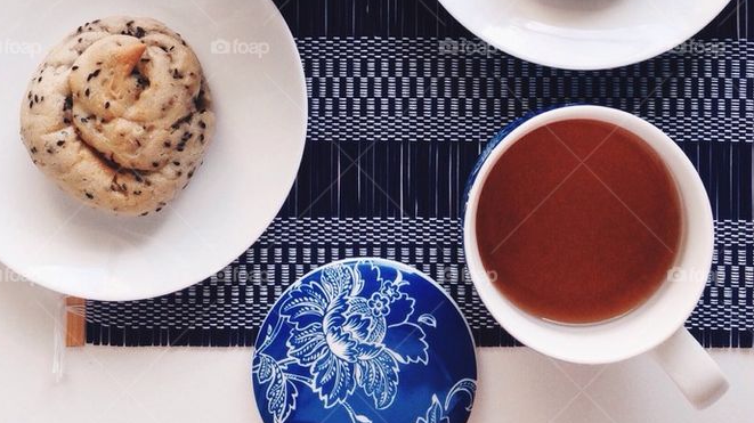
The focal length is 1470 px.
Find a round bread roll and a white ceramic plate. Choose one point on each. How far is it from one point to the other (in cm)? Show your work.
Round bread roll: at (119, 114), depth ≈ 56.2 cm
White ceramic plate: at (50, 16), depth ≈ 58.5 cm
Difference across the image ≈ 5.0 cm
Depth difference = 58.5 - 56.2 = 2.3 cm
Distance = √(difference across the image² + depth difference²) = √(5.0² + 2.3²) = 5.5 cm
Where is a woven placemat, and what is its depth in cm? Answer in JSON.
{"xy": [426, 57], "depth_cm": 60.6}
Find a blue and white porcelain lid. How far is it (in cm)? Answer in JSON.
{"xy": [364, 372], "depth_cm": 59.6}
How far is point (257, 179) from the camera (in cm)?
58.3
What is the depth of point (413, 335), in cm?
59.7
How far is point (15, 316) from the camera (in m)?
0.61
